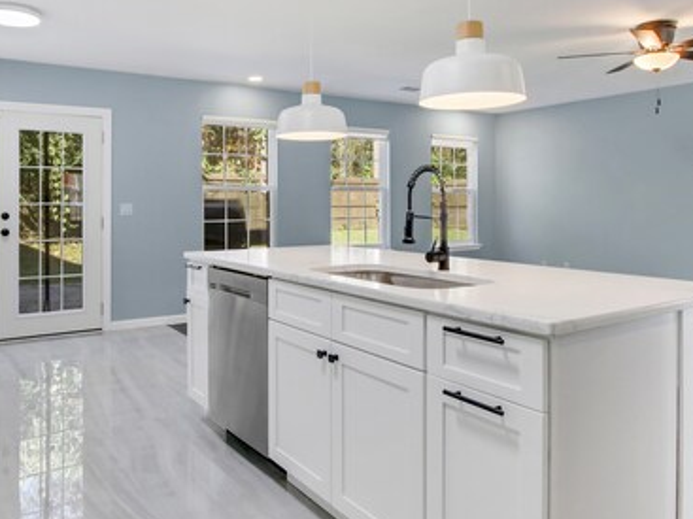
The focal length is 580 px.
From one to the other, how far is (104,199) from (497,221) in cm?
564

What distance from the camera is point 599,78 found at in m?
6.03

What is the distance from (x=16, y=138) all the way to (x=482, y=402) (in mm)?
4679

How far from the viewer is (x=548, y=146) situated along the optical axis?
25.8ft

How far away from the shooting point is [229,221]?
20.1 ft

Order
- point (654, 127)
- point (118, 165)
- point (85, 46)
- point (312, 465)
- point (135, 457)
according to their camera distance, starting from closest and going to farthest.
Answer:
point (312, 465), point (135, 457), point (85, 46), point (118, 165), point (654, 127)

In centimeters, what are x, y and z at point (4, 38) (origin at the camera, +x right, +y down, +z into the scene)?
(-260, -168, 406)

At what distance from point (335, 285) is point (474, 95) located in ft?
2.70

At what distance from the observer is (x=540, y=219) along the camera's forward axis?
8087 mm

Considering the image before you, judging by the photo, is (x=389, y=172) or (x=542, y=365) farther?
(x=389, y=172)

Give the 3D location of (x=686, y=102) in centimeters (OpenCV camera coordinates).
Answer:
(363, -171, 644)

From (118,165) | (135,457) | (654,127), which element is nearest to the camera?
(135,457)

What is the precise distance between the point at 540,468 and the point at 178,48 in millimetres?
4161

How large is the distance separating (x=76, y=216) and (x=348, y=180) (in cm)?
322

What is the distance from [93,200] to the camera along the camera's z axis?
515 centimetres

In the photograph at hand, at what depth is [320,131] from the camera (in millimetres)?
2867

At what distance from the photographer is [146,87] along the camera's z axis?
5.35m

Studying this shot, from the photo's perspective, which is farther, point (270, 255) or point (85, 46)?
point (85, 46)

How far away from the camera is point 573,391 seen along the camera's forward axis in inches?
59.5

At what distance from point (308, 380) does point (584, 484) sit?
1076 millimetres

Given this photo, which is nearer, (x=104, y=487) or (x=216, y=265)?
(x=104, y=487)

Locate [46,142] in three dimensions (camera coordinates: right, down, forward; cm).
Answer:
(-268, -104, 488)

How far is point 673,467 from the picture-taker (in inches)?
71.5
